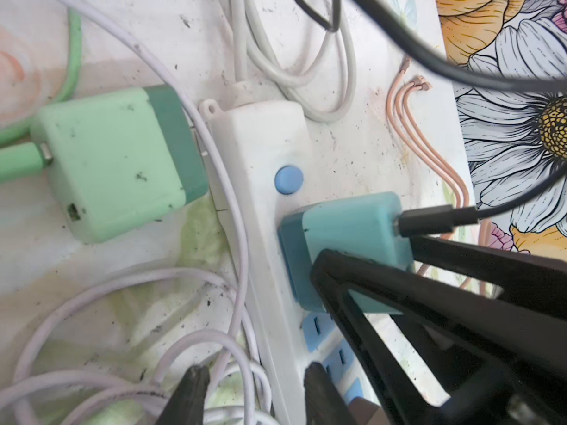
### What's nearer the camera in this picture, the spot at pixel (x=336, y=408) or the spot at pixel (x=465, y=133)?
spot at pixel (x=336, y=408)

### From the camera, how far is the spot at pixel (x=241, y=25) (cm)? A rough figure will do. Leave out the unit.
17

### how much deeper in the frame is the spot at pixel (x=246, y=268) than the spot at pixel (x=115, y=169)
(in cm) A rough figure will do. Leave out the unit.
5

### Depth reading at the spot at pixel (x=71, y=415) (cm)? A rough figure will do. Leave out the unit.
10

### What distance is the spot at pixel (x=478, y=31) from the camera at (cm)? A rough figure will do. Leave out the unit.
53

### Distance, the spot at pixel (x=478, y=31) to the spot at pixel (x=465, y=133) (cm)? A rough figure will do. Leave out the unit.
15

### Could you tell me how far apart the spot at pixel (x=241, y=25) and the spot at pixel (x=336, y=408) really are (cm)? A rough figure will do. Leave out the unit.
17

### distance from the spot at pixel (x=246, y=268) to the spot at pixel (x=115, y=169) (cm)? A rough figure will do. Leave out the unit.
7

